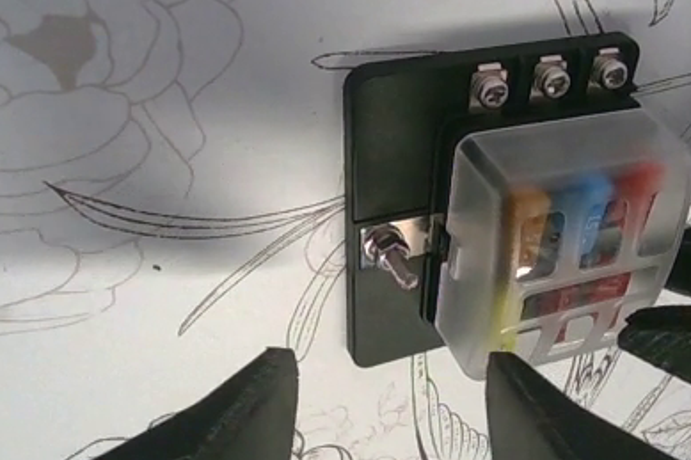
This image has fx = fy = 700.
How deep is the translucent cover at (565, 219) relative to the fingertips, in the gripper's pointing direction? Approx. 2.1 cm.
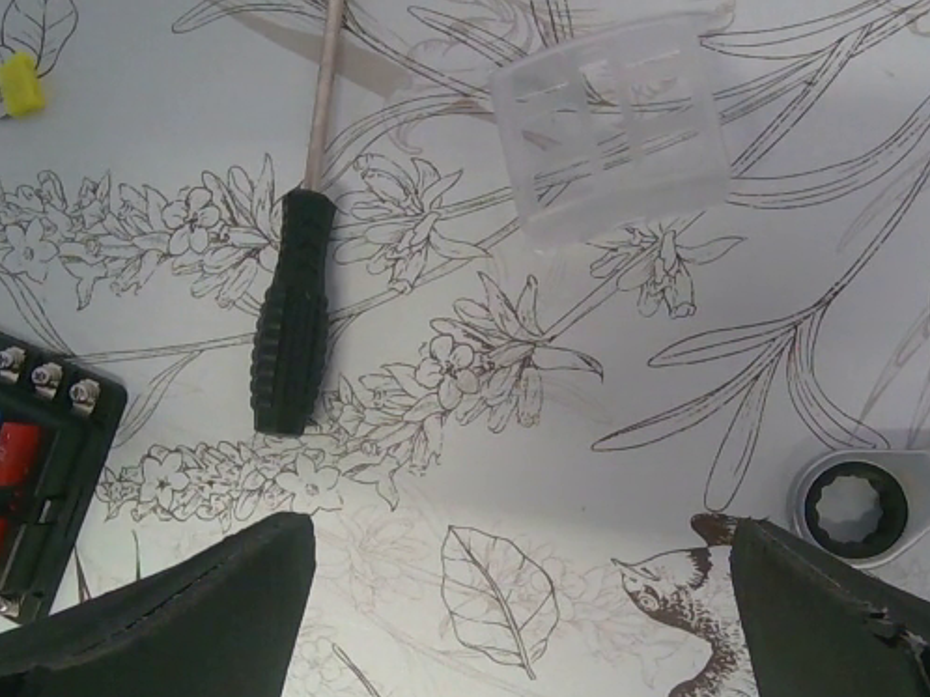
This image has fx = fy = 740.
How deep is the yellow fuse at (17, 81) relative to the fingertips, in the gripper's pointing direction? Approx. 17.3 cm.
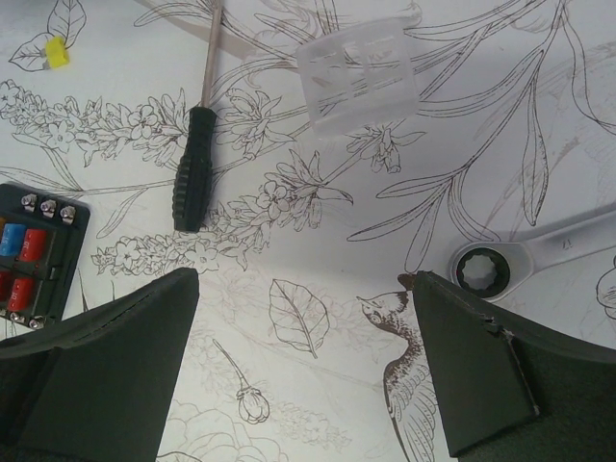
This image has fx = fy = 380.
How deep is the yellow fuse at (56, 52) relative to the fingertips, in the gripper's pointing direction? Approx. 17.4 cm.
